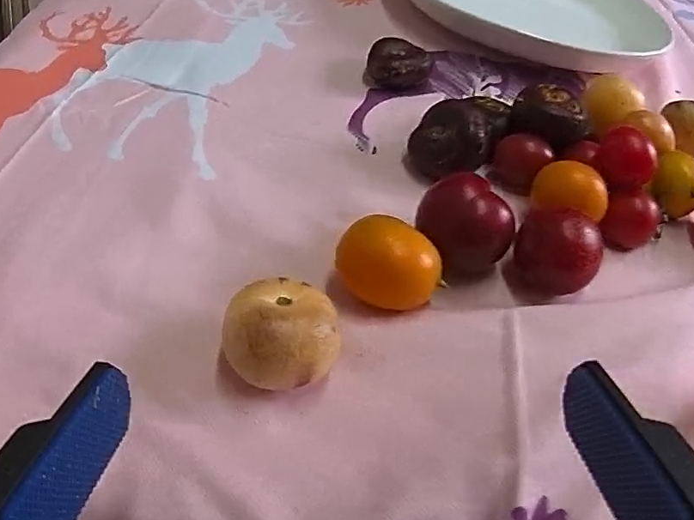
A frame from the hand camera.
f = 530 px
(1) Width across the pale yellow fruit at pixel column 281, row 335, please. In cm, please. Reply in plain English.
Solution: I'd put it at 3.9 cm.
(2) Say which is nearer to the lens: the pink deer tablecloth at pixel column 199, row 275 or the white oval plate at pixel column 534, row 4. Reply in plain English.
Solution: The pink deer tablecloth is nearer.
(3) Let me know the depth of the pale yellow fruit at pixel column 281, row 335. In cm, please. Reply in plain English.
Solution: Roughly 16.2 cm from the viewpoint.
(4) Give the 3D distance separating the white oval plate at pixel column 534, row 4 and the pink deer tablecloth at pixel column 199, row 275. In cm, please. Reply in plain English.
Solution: Roughly 40.4 cm.
